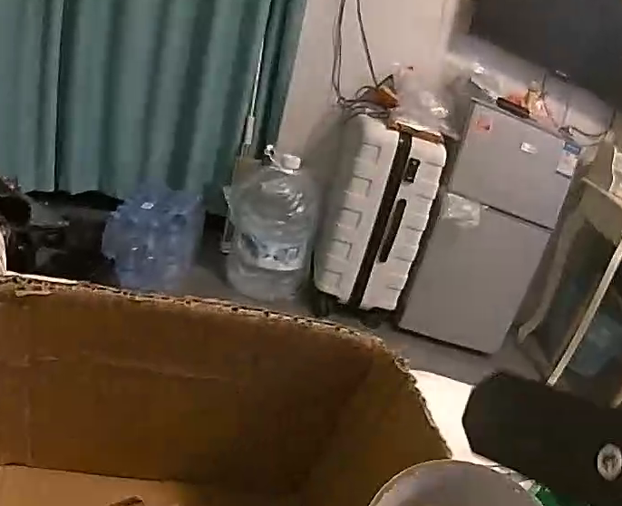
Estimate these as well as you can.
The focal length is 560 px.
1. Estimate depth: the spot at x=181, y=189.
Roughly 81.4 inches.
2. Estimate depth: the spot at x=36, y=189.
Roughly 80.0 inches.
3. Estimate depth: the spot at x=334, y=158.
Roughly 77.9 inches.
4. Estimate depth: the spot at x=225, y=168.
Roughly 81.5 inches.
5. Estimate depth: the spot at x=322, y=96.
Roughly 76.0 inches.
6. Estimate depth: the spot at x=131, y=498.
Roughly 11.9 inches.
